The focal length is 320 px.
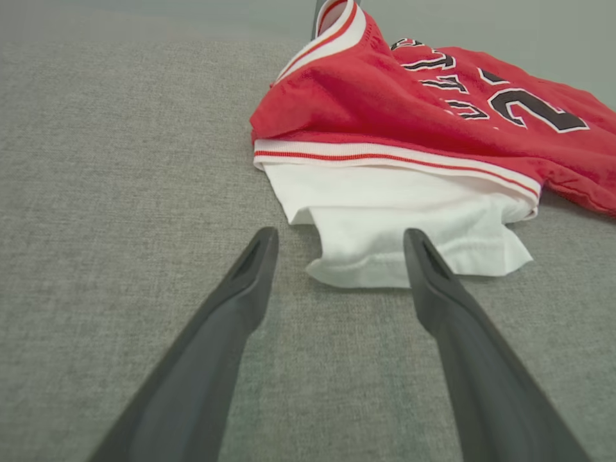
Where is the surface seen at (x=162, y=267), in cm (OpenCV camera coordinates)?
(-5.7, 1.5, 12.8)

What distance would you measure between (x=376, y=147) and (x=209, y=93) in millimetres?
115

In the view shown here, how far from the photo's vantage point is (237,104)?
0.657 ft

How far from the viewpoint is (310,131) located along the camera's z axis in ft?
0.57

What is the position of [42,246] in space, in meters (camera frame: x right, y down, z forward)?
(-0.103, 0.006, 0.125)

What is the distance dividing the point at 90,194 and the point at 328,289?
113 millimetres

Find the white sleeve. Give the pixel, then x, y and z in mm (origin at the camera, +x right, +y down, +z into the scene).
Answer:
[394, 224], at (35, -3, 121)

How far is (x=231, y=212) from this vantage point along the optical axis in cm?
14.9

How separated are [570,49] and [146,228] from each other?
3.031 feet

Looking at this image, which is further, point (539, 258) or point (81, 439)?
point (539, 258)

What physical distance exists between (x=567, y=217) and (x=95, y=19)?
39.0 centimetres

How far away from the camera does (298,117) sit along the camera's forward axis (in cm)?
16.2

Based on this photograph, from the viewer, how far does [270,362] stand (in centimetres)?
11.5

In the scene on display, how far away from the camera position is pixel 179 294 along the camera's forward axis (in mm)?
123

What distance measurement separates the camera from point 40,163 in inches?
5.84

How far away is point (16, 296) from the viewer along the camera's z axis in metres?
0.11

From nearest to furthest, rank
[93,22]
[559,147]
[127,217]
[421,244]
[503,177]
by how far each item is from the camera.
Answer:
[421,244]
[127,217]
[503,177]
[559,147]
[93,22]

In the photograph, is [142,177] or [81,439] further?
[142,177]
